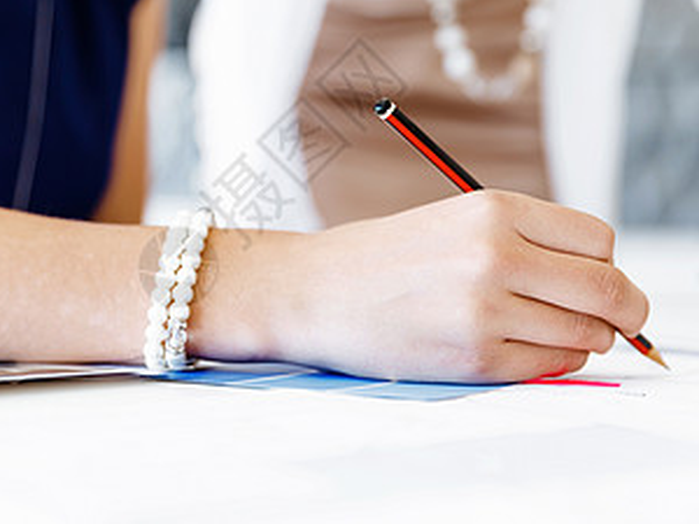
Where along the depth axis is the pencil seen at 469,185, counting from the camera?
65.2 cm
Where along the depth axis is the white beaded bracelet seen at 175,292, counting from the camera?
63.7 cm
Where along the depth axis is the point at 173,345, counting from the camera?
63.3 cm
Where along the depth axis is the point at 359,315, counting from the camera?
61.7 cm
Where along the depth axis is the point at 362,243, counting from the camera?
63.4 cm
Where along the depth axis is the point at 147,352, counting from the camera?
63.3 cm
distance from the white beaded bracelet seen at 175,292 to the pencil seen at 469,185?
12.3 cm
